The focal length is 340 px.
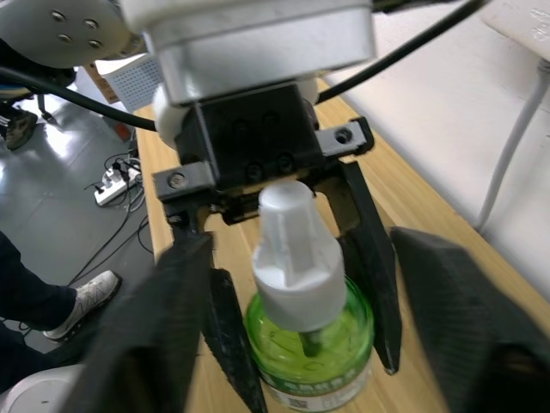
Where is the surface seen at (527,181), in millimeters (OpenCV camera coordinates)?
(225, -22, 296)

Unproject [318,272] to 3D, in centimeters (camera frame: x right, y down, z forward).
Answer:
(1.2, 1.9, 9.7)

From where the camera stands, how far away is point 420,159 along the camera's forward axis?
399 mm

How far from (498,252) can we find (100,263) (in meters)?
1.237

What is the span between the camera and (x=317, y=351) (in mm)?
106

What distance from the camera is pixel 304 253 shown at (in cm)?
9.6

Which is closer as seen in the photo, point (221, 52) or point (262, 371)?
point (221, 52)

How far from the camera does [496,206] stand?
32.6cm

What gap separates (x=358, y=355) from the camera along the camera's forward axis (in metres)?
0.106

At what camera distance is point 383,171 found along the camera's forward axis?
1.289 ft

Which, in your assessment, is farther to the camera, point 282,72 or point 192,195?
point 192,195

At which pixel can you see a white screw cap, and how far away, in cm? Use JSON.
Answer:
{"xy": [292, 245], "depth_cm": 9.4}

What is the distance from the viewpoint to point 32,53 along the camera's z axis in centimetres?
17.4

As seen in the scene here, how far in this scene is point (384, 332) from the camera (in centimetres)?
11.9

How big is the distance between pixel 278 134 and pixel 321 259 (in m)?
0.042

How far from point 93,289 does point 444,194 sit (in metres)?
1.080

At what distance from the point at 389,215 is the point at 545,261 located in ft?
0.453

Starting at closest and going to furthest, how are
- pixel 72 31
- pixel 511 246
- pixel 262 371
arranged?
pixel 262 371 → pixel 72 31 → pixel 511 246
